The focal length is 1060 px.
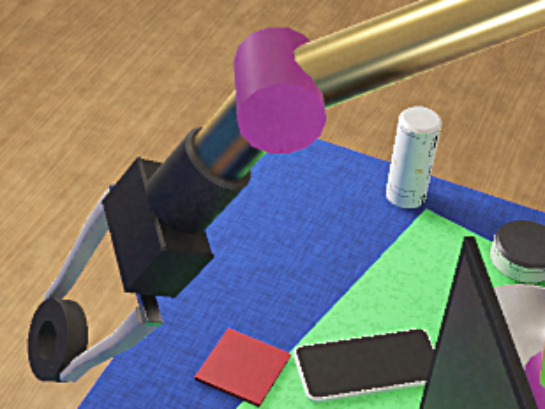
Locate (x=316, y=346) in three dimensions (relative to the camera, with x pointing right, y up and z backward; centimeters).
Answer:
(5.0, -16.1, -119.8)

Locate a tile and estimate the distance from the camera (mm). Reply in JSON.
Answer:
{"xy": [242, 367], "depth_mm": 1172}

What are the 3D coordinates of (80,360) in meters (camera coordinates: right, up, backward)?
(-0.151, -0.123, -0.836)

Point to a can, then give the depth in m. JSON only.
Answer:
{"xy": [413, 157], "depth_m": 1.323}

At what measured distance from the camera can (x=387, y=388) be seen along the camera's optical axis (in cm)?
116.0

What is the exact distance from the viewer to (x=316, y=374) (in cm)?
116.8

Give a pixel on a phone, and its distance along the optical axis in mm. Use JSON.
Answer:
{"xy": [364, 365], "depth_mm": 1181}

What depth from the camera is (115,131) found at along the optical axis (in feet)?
8.387

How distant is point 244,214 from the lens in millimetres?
1363

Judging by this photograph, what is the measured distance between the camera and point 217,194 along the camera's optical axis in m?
0.729

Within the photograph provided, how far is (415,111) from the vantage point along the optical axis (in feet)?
4.334

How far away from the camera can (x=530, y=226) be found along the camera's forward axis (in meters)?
1.325

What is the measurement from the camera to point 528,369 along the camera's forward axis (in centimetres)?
99.4
